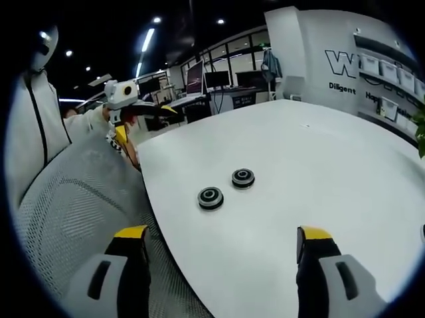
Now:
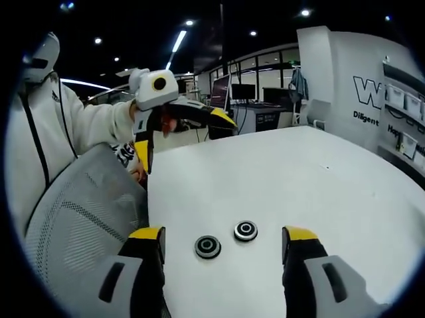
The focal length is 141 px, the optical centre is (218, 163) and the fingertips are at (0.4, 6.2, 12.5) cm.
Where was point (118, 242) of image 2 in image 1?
[116, 210]
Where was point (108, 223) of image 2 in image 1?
[106, 193]
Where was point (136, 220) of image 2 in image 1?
[133, 190]
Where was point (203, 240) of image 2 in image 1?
[205, 191]
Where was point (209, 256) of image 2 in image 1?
[213, 205]
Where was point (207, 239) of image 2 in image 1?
[208, 190]
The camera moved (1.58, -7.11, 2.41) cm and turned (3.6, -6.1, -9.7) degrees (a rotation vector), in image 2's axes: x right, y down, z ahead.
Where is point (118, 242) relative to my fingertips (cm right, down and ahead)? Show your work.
Match in image 1: (116, 210)
Lens distortion: too large to triangulate
Depth by eye ≈ 17.1 cm
Right of the camera ≈ -17.6 cm
Down from the camera ≈ 13.9 cm
From the fingertips = (right, down, depth) − fingertips = (-17.6, 13.9, 17.1) − (0.4, 6.2, 12.5) = (-18.0, 7.7, 4.6) cm
Is that point where the fingertips would close? no
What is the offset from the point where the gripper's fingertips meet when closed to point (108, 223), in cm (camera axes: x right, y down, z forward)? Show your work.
Match in image 1: (106, 193)
Lens distortion: too large to triangulate
Depth by eye ≈ 17.3 cm
Right of the camera ≈ -19.2 cm
Down from the camera ≈ 10.6 cm
From the fingertips = (right, down, depth) − fingertips = (-19.2, 10.6, 17.3) − (0.4, 6.2, 12.5) = (-19.6, 4.4, 4.8) cm
Is that point where the fingertips would close? no
